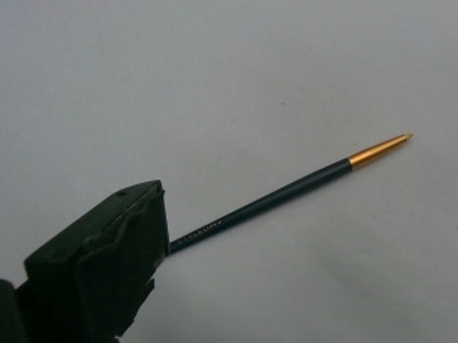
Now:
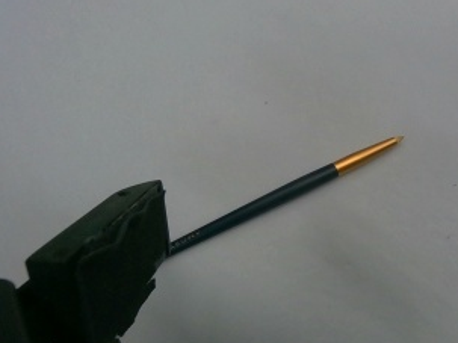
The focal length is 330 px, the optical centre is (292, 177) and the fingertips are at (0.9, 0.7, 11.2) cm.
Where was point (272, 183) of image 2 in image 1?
[285, 179]
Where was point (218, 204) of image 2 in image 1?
[220, 207]
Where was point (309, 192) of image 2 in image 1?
[319, 187]
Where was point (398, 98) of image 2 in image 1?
[406, 100]
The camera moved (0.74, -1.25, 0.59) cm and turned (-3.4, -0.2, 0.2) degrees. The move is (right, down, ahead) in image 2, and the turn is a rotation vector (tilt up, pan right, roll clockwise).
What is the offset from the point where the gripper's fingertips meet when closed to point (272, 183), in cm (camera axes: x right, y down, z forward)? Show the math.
Match in image 1: (285, 179)
Lens distortion: small
With the camera's turn undone = (285, 179) rotated by (3.4, 0.2, -0.2) degrees = (286, 159)
Shift in y = 159 - 183 = -24 px
Pixels from centre = 159 - 177 = -18 px
Depth = (focal length * move down - pixels from centre * move ahead) / shift = (330 * (-1.25) - (-18) * 0.59) / (-24) = (-412.5 - (-10.62)) / (-24) = -401.88 / (-24) = 16.7 cm
Right of the camera = (x - centre x) * depth / focal length = (272 - 292) * 16.7 / 330 = -1.0 cm
Down from the camera = (y - centre y) * depth / focal length = (183 - 177) * 16.7 / 330 = 0.3 cm
From the fingertips = (right, down, depth) - fingertips = (-1.0, 0.3, 16.7) - (0.9, 0.7, 11.2) = (-1.9, -0.4, 5.5) cm
Would the fingertips close on that exact spot? no
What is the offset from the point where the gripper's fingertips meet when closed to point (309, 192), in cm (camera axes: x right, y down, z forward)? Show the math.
Match in image 1: (319, 187)
Lens distortion: small
With the camera's turn undone = (319, 187) rotated by (3.4, 0.2, -0.2) degrees = (320, 167)
Shift in y = 167 - 192 = -25 px
Pixels from centre = 167 - 177 = -10 px
Depth = (focal length * move down - pixels from centre * move ahead) / shift = (330 * (-1.25) - (-10) * 0.59) / (-25) = (-412.5 - (-5.9)) / (-25) = -406.6 / (-25) = 16.3 cm
Right of the camera = (x - centre x) * depth / focal length = (309 - 292) * 16.3 / 330 = 0.8 cm
Down from the camera = (y - centre y) * depth / focal length = (192 - 177) * 16.3 / 330 = 0.7 cm
From the fingertips = (right, down, depth) - fingertips = (0.8, 0.7, 16.3) - (0.9, 0.7, 11.2) = (-0.1, 0.0, 5.1) cm
Would the fingertips close on that exact spot? no
